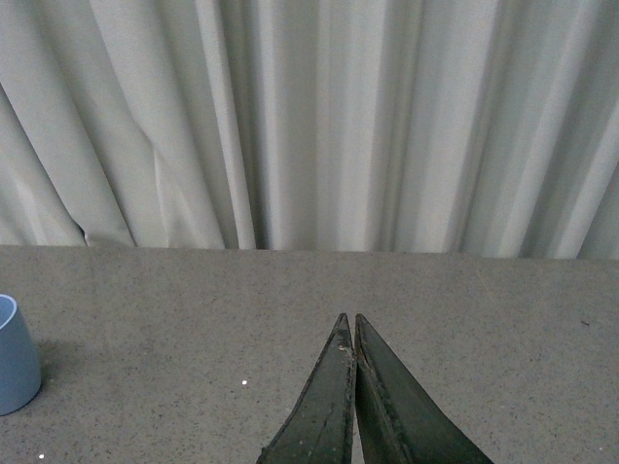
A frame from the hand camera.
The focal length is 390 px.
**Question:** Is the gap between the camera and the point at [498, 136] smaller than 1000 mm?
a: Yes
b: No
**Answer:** a

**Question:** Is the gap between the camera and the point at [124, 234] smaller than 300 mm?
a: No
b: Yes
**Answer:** a

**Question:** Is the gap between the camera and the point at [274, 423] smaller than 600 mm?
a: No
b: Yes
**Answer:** b

